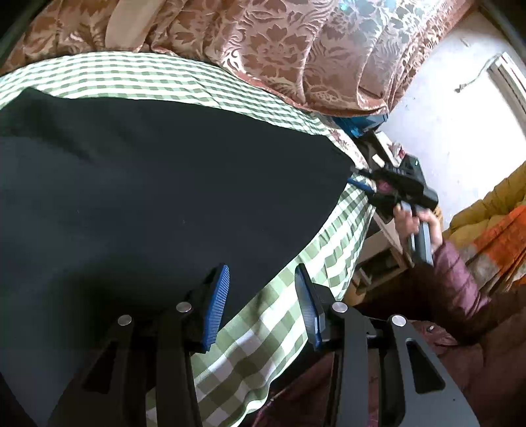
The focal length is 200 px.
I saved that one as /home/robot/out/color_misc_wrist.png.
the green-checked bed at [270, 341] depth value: 0.129 meters
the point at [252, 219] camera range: 0.179 meters
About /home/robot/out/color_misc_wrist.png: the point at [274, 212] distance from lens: 0.202 meters
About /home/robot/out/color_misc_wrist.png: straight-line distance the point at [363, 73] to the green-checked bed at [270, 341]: 0.814 meters
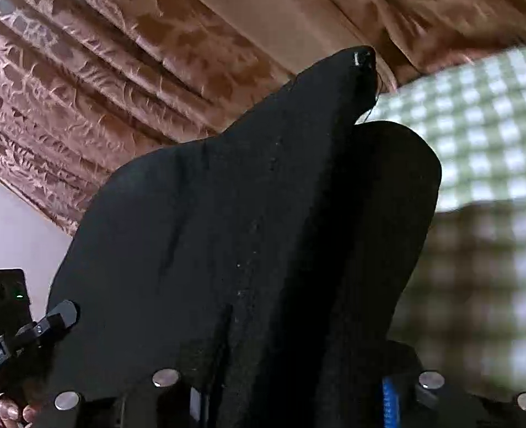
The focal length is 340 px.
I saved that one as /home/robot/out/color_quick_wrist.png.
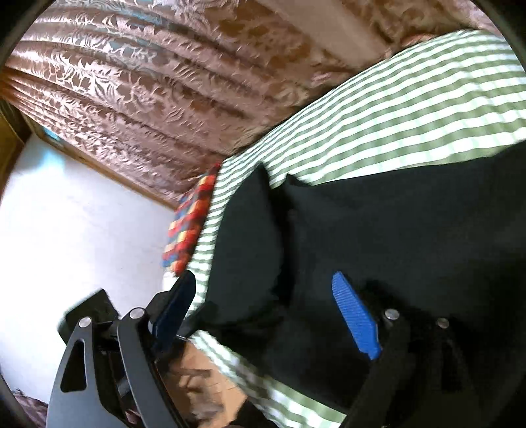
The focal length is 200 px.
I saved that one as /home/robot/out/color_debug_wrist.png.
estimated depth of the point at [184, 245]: 0.616 meters
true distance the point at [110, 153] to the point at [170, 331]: 1.012 meters
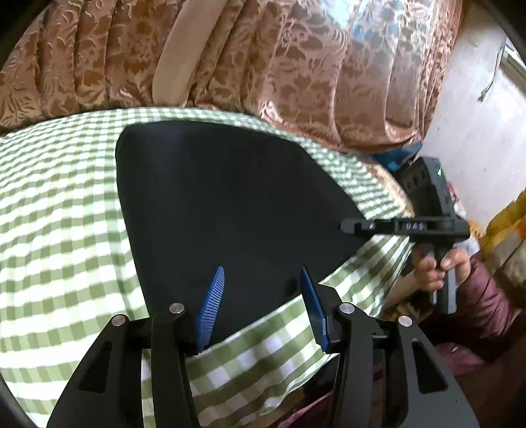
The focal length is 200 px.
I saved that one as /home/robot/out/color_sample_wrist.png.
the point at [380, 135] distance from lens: 0.565 meters
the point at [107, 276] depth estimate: 0.131 meters
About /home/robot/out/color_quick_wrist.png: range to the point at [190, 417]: 0.077 meters
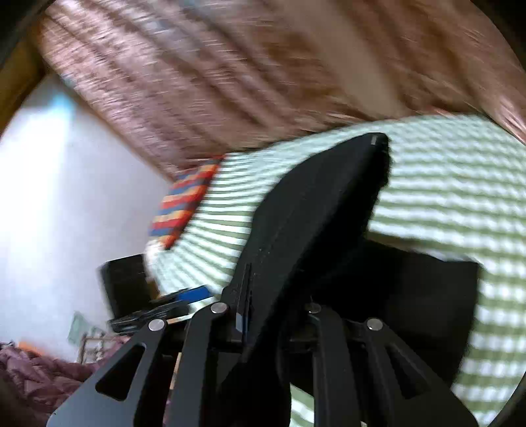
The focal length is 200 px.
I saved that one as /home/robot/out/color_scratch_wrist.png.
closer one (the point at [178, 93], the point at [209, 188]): the point at [178, 93]
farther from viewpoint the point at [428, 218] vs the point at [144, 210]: the point at [144, 210]
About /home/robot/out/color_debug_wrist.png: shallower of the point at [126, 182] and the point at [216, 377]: the point at [216, 377]
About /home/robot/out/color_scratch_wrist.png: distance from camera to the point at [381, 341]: 0.055 meters
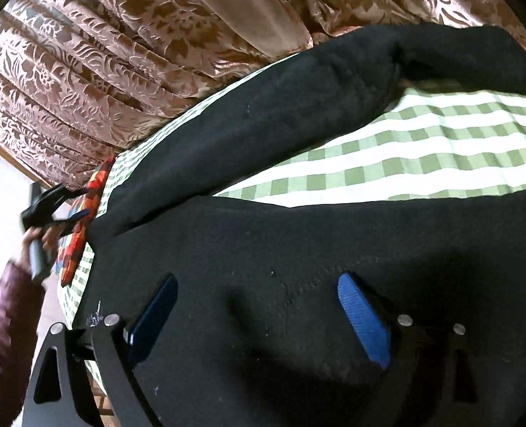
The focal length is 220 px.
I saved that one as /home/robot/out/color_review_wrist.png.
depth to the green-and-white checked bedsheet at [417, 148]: 0.121 meters
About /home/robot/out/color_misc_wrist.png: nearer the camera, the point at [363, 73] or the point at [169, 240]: the point at [169, 240]
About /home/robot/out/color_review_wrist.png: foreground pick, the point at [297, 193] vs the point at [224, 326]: the point at [224, 326]
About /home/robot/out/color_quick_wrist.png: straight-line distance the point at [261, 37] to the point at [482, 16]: 0.236 meters
